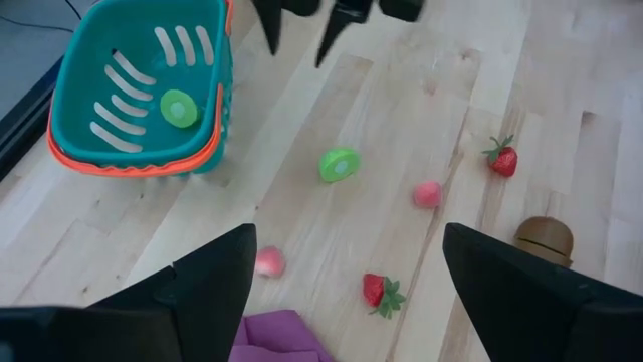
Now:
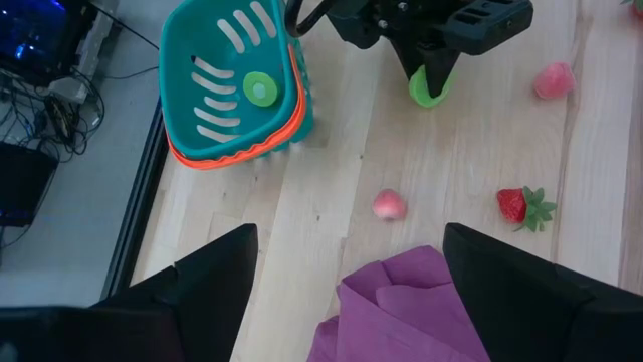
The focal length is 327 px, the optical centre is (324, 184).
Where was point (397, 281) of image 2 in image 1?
[255, 341]
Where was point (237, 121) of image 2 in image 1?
[142, 130]
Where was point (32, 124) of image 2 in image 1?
out of view
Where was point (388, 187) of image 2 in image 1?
[273, 244]
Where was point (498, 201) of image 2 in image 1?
[363, 283]
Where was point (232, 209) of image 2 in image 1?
[101, 221]
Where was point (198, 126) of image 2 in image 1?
[92, 122]
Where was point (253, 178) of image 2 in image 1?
[138, 195]
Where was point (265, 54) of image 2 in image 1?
[195, 77]
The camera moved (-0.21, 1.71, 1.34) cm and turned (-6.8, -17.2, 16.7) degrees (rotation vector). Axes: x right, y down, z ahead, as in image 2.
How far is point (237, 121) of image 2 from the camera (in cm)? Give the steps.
Match in image 1: (142, 130)
Lens distortion: small
Corrected for the turn = (142, 130) rotated by (6.8, 17.2, -16.7) degrees = (240, 135)
Shift in y = 135 - 121 = 14 px
Pixels from centre = 135 - 184 = -49 px
Depth = (focal length * move down - pixels from centre * move ahead) / shift = (327 * 1.71 - (-49) * 1.34) / 14 = (559.17 - (-65.66)) / 14 = 624.83 / 14 = 44.6 cm
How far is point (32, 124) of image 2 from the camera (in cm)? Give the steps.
Match in image 1: out of view, so can't triangulate
Depth by eye: about 206.1 cm
